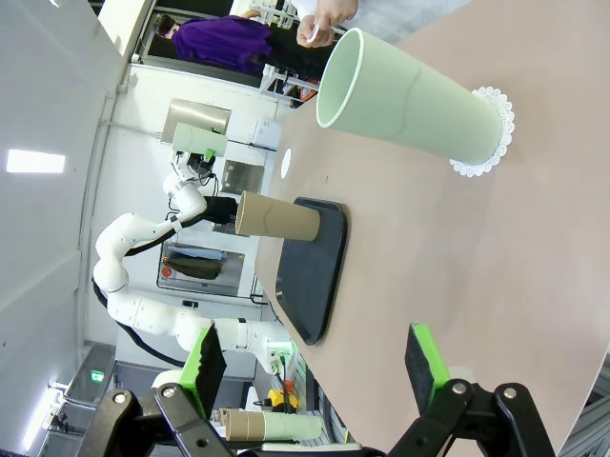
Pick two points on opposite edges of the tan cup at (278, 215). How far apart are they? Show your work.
Physical size ≈ 6.8 cm
Edge pixels: (275, 236), (281, 201)
Size in the image = sqrt((281 - 275)^2 + (236 - 201)^2) = 36 px
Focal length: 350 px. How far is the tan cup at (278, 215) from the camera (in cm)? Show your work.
Distance = focal length * physical size / size in the image = 350 * 6.8 / 36 = 66.1 cm
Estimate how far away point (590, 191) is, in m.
0.188
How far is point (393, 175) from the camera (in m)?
0.460
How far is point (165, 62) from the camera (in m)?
4.003
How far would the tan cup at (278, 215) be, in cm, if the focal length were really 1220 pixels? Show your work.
Distance = focal length * physical size / size in the image = 1220 * 6.8 / 36 = 230.4 cm
